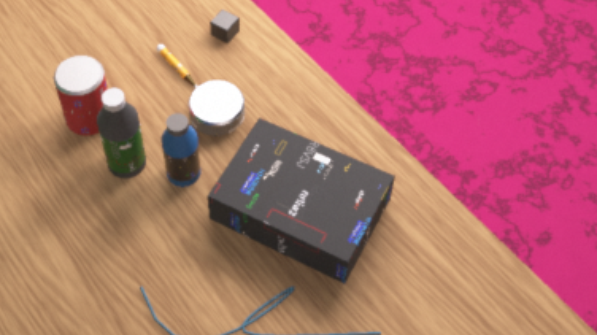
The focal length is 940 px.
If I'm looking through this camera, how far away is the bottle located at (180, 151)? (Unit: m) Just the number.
1.28
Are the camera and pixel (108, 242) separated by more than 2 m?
no
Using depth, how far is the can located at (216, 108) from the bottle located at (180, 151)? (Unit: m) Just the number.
0.13
